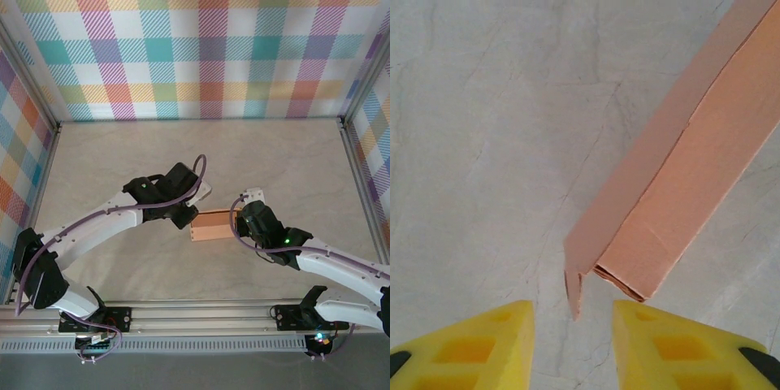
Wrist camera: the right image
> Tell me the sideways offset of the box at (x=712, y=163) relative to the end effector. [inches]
right by 2.4
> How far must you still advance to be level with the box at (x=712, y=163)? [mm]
62
